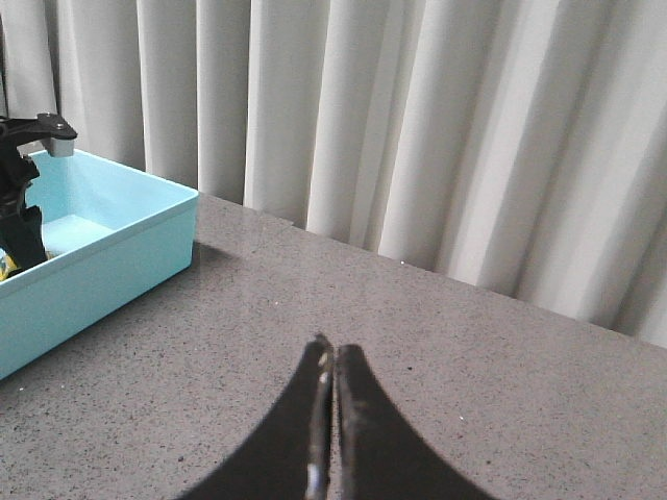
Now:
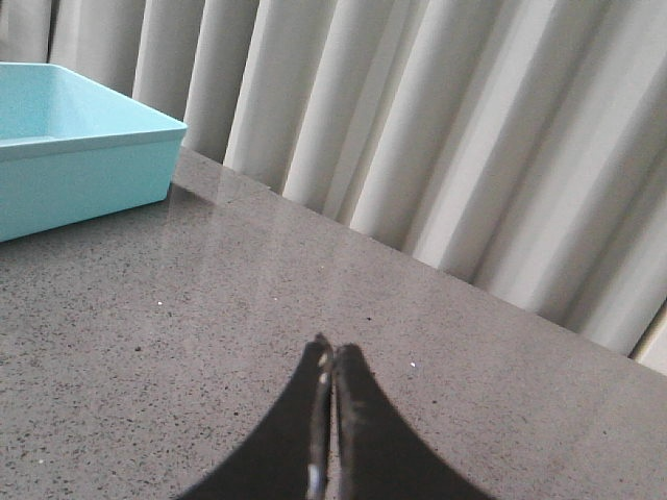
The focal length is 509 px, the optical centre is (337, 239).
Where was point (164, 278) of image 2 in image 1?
[198, 364]
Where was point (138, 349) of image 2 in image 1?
[181, 459]
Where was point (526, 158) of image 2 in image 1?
[554, 161]
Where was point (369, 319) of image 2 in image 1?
[410, 368]
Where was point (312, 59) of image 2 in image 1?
[312, 89]
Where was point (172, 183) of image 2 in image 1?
[195, 243]
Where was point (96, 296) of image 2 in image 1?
[134, 401]
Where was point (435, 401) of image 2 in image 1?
[488, 461]
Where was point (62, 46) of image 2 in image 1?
[70, 109]
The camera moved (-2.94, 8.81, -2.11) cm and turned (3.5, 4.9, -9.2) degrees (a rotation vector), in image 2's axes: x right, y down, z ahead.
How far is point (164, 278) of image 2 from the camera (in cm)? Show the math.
Match in image 1: (198, 364)
Lens distortion: small
With the camera's turn undone = (198, 364) rotated by (-3.5, -4.9, 9.2) degrees = (126, 373)
Parallax in y = 373 − 278 = 95 px
Pixels from centre = 373 − 239 = 134 px
Depth = (focal length × move down − pixels from centre × move ahead) ÷ parallax = (509 × 8.81 − 134 × (-2.11)) ÷ 95 = (4484.29 − (-282.74)) ÷ 95 = 4767.03 ÷ 95 = 50.2 cm
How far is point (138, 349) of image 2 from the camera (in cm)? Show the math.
Match in image 1: (181, 459)
Lens distortion: small
With the camera's turn undone = (181, 459) rotated by (-3.5, -4.9, 9.2) degrees = (89, 472)
Parallax in y = 472 − 349 = 123 px
Pixels from centre = 472 − 239 = 233 px
Depth = (focal length × move down − pixels from centre × move ahead) ÷ parallax = (509 × 8.81 − 233 × (-2.11)) ÷ 123 = (4484.29 − (-491.63)) ÷ 123 = 4975.92 ÷ 123 = 40.5 cm
